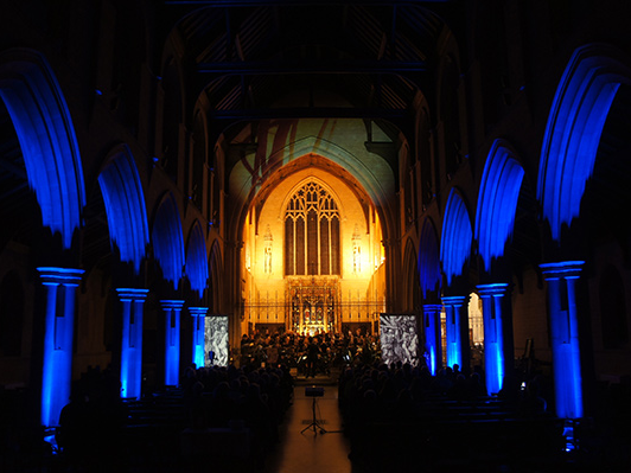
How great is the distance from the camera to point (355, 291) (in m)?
32.5

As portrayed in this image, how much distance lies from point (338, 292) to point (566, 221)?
2295 centimetres

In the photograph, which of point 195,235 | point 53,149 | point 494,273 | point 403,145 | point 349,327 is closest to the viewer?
point 53,149

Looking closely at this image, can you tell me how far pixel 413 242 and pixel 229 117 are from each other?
776 cm

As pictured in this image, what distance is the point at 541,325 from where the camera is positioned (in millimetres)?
18812

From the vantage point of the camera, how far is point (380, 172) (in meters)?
24.7

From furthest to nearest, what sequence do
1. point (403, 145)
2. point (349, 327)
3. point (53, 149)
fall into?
point (349, 327) > point (403, 145) > point (53, 149)

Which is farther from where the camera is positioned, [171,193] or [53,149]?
[171,193]

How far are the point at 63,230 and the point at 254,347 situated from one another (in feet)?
48.5

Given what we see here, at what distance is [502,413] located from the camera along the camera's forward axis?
332 inches

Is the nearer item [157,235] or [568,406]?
[568,406]

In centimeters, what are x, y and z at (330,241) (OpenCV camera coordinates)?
(87, 28, 3338)

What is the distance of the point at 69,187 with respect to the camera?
8.41m

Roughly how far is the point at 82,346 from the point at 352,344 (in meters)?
9.91

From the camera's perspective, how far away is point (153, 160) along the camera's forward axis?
12470 millimetres

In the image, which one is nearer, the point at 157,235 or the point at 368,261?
the point at 157,235

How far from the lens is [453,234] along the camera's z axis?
14945 mm

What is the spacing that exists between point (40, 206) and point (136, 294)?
3863mm

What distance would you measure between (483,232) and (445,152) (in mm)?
3859

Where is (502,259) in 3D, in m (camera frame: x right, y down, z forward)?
(3.82, 0.46, 11.70)

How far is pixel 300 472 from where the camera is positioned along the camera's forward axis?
7761 millimetres

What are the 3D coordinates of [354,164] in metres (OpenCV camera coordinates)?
(1.70, -3.19, 25.14)

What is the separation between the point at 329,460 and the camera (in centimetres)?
842
